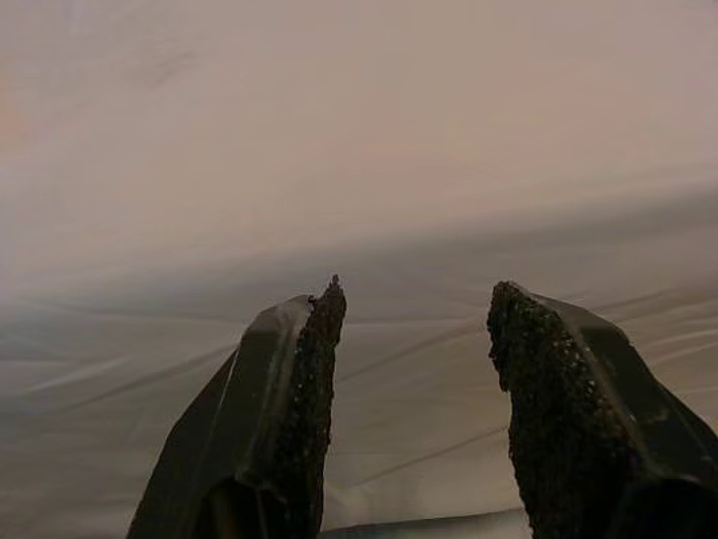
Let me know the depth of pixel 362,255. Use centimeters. 19.6 centimeters.
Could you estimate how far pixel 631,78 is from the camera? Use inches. 8.5 inches.
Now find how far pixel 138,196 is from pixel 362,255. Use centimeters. 8.6 centimeters.
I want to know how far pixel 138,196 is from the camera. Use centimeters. 20.0 centimeters.
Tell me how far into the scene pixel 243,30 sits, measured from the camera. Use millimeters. 250 millimeters.
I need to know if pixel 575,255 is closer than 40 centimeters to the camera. Yes.
